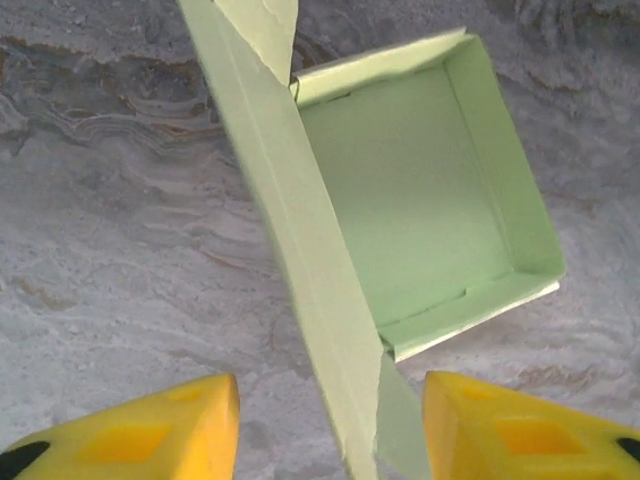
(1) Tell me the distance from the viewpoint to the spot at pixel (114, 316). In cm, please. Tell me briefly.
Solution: 24.9 centimetres.
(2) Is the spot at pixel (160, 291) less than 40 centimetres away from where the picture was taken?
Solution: Yes.
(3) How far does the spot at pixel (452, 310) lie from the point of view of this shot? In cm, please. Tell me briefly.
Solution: Around 26.1 centimetres.
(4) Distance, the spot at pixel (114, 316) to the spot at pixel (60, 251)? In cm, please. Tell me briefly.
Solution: That's roughly 4.7 centimetres.
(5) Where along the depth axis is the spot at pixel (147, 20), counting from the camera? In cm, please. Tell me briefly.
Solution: 25.9 centimetres or so.
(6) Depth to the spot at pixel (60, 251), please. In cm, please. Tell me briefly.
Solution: The spot at pixel (60, 251) sits about 24.7 centimetres away.
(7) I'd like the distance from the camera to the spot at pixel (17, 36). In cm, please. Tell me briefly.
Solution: Roughly 24.9 centimetres from the viewpoint.
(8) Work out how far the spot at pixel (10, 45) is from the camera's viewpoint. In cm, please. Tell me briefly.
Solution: The spot at pixel (10, 45) sits about 24.8 centimetres away.
